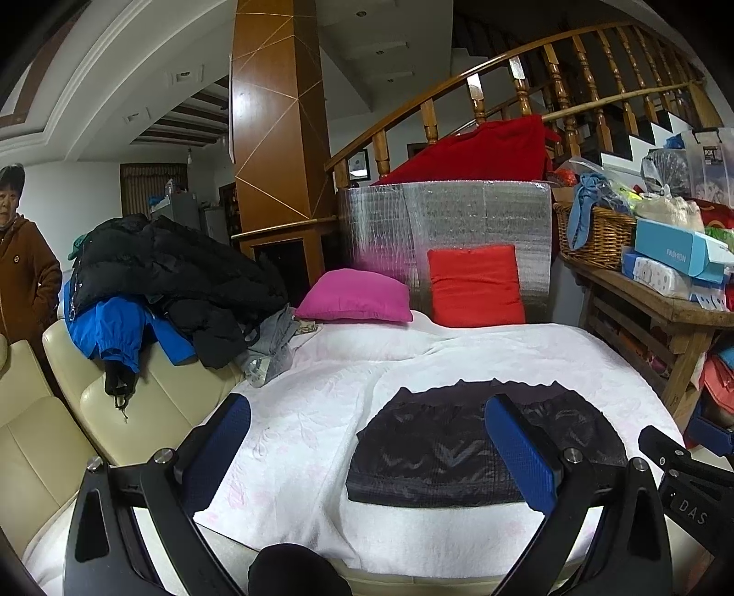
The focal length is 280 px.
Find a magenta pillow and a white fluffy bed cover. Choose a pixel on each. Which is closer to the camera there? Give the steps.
Magenta pillow: pixel (355, 295), depth ≈ 95.2 cm
White fluffy bed cover: pixel (281, 491), depth ≈ 44.7 cm
Compare the depths: 44.7 < 95.2
Answer: white fluffy bed cover
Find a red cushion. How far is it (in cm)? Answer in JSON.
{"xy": [475, 284], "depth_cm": 112.8}
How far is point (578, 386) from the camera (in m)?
0.571
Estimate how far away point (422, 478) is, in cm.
38.5
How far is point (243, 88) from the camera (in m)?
0.949
